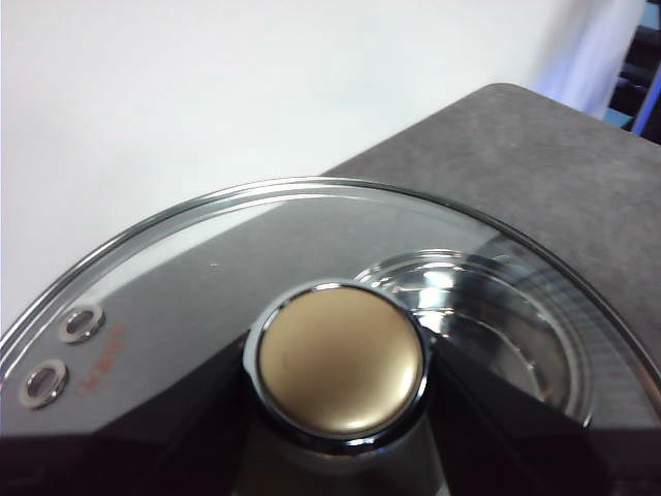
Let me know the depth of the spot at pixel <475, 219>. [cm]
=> Maybe 21 cm.
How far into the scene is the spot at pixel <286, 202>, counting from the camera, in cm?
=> Depth: 22 cm.
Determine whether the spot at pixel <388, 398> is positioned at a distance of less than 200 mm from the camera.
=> yes
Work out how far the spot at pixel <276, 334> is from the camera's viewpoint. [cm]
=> Maybe 11 cm.
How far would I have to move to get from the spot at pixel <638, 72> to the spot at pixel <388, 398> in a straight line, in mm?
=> The distance is about 1876 mm.
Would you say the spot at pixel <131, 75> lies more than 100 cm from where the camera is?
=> no
